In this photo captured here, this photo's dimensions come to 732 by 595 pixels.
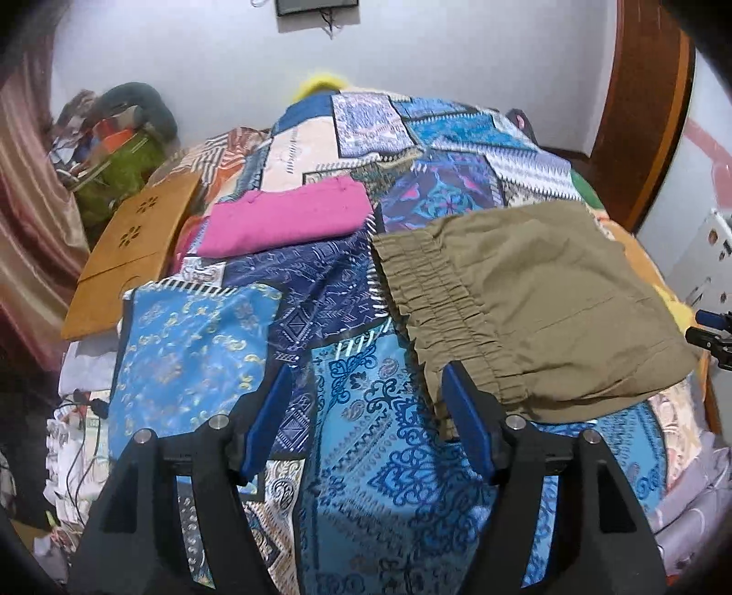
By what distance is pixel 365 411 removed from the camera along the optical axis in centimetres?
18.2

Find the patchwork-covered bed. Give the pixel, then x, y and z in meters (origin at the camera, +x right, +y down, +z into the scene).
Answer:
[320,481], at (-0.030, 0.120, 0.152)

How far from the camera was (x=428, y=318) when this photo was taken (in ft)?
0.60

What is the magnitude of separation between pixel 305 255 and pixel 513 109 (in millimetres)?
1906

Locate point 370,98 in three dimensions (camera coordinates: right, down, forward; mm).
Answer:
(9, -558, 655)

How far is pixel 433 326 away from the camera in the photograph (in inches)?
6.92

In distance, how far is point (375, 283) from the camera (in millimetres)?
263

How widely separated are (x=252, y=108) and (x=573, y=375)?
5.552 feet

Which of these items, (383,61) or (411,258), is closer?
(411,258)

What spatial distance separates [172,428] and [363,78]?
1.65 metres

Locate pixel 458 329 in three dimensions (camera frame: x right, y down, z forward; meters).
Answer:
(0.057, 0.021, 0.169)

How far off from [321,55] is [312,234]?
4.465 feet

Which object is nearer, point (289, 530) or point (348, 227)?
point (289, 530)

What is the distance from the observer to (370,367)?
20.2 cm

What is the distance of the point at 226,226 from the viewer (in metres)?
0.38

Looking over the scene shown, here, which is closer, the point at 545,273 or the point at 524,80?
the point at 545,273

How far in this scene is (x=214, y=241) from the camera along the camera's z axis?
360 mm

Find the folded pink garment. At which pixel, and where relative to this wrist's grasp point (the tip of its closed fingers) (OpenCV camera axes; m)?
[284,220], offset (-0.116, -0.140, 0.244)

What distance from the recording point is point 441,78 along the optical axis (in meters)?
1.23
